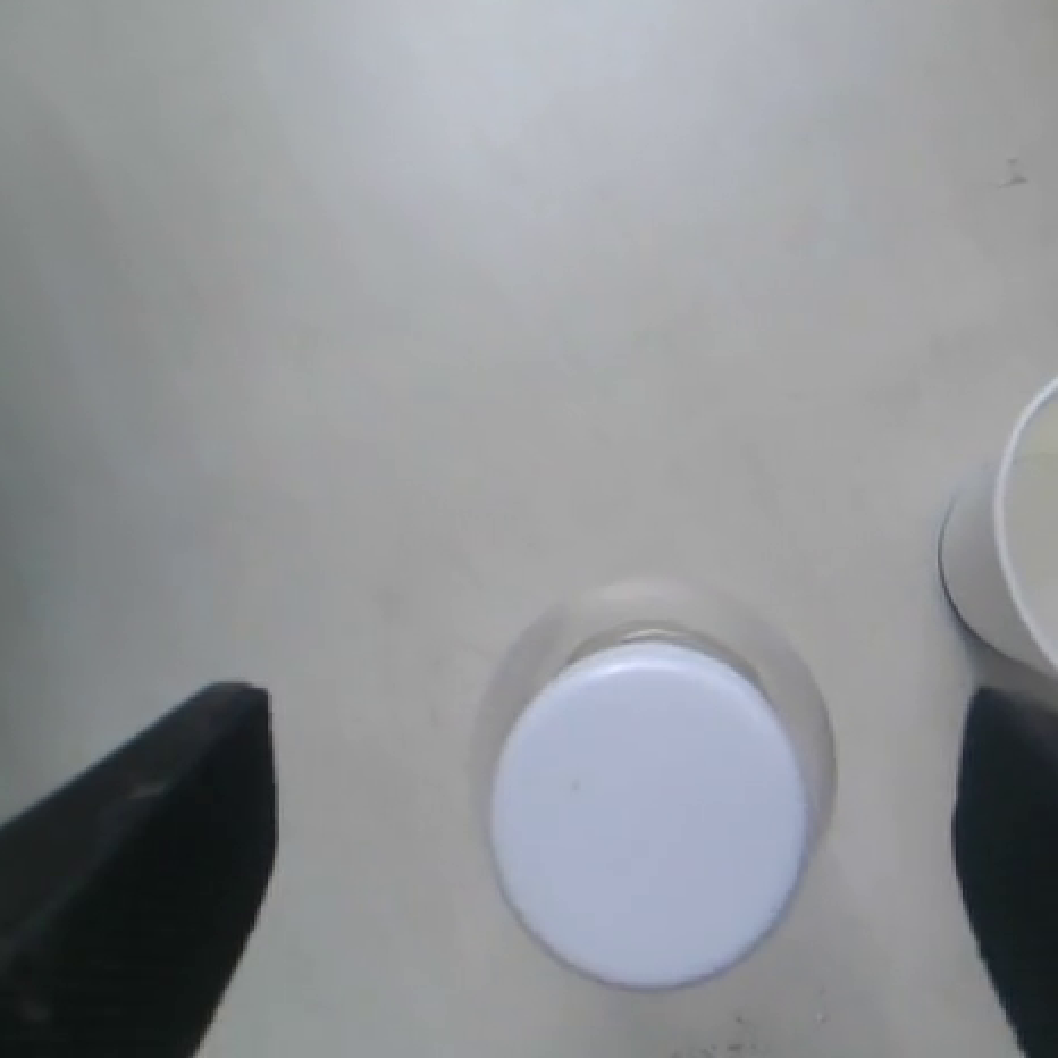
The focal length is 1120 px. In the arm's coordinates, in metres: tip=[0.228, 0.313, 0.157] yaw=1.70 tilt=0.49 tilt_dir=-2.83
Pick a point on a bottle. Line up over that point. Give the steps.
Bottle: pixel (641, 816)
Where the gripper would land: (632, 745)
Error right in the picture ≈ 0.001 m
Error up in the picture ≈ -0.008 m
Picture right, in the arm's axes = (cos(yaw), sin(yaw)) = (cos(1.70), sin(1.70)) = (-0.129, 0.992)
Picture up, in the arm's axes = (-sin(yaw), cos(yaw)) = (-0.992, -0.129)
Move = error right × picture right + error up × picture up = 0.001 × (-0.129, 0.992) + (-0.008) × (-0.992, -0.129) = (0.008, 0.002) m
New position = tip + move = (0.228, 0.313) + (0.008, 0.002) = (0.236, 0.315) m
Distance to move = √(0.008² + 0.002²) = 0.008 m
Lined up before the move (within 0.02 m)? 0.008 < 0.02, so yes
